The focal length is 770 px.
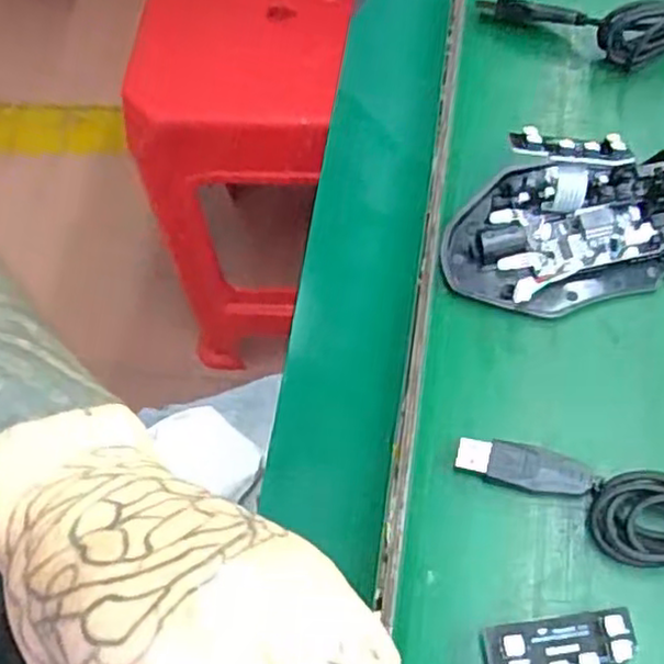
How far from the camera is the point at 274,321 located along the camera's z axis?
3.440 ft

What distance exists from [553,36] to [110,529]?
0.329 meters

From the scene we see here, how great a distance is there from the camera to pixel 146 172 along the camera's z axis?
86.7 cm

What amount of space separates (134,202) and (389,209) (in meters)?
1.289

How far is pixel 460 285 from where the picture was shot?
0.336 meters

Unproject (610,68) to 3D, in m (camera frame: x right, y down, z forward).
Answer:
(0.139, -0.131, 0.382)

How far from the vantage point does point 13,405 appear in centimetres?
23.5

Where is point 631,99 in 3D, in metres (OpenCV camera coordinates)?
(0.150, -0.116, 0.382)

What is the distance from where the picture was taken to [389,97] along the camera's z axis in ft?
1.279

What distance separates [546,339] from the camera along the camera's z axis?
32.3 cm

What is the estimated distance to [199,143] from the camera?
81.3 cm

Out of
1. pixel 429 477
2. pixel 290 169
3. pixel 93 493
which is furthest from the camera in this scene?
pixel 290 169

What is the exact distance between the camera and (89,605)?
0.578 ft

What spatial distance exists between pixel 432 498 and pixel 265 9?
0.719 m

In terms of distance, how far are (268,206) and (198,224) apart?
37.6cm

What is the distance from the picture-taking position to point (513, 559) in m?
0.280

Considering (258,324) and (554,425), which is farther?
(258,324)

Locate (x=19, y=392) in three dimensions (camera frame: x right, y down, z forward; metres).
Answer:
(-0.094, 0.019, 0.239)

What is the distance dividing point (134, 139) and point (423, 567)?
0.658 m

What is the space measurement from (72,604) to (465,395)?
18.4 cm

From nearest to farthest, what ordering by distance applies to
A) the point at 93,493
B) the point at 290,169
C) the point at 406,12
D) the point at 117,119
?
the point at 93,493
the point at 406,12
the point at 290,169
the point at 117,119

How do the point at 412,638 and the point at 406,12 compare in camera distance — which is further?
the point at 406,12

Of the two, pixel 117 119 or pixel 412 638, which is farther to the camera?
pixel 117 119
